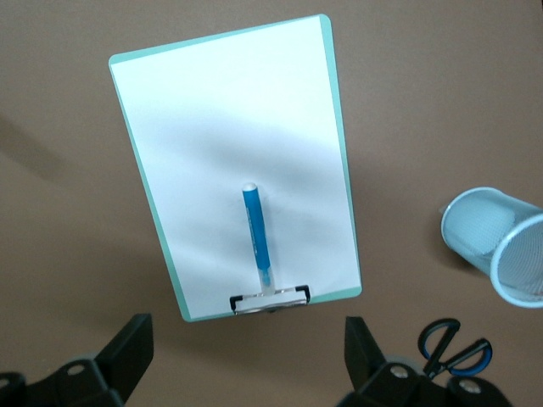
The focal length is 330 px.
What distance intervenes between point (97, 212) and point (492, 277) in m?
0.404

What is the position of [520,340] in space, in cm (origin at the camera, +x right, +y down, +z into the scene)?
(31.5, 17.3, 41.5)

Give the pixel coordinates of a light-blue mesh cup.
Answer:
[501,242]

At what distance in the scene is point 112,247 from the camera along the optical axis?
38.2 cm

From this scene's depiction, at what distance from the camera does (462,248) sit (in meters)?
0.333

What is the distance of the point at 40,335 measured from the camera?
416mm

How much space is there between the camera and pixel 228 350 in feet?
1.382

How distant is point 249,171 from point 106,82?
0.562ft

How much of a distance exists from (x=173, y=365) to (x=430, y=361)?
1.097 ft

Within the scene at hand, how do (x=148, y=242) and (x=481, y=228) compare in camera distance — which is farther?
(x=148, y=242)

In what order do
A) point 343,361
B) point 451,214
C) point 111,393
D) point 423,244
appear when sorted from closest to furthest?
point 111,393, point 451,214, point 423,244, point 343,361

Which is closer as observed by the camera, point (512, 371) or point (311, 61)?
point (311, 61)

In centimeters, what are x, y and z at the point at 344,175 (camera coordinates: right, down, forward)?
(7.7, -3.2, 35.6)

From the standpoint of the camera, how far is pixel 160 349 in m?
0.421

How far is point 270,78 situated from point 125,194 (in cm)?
20.2

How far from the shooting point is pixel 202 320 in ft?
1.341

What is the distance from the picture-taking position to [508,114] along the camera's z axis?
13.34 inches

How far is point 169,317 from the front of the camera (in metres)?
0.408
